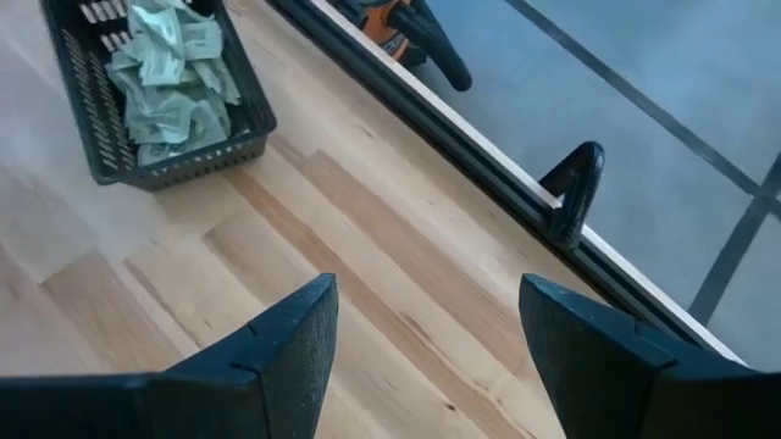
Left/right offset of the black frame rail at pixel (543, 220) with respect to the end effector, in inches? Answer: right 4.1 inches
To aim at the small black slatted plastic basket at pixel (88, 22), where should the TCP go, across and up or down, in inches? Answer: left 9.4 inches / up 3.6 inches
distance from camera to the small black slatted plastic basket at pixel (88, 22), in inches? Answer: 11.4 inches
depth of the black frame rail at pixel (543, 220)
(Unit: inches) Answer: 12.4 inches
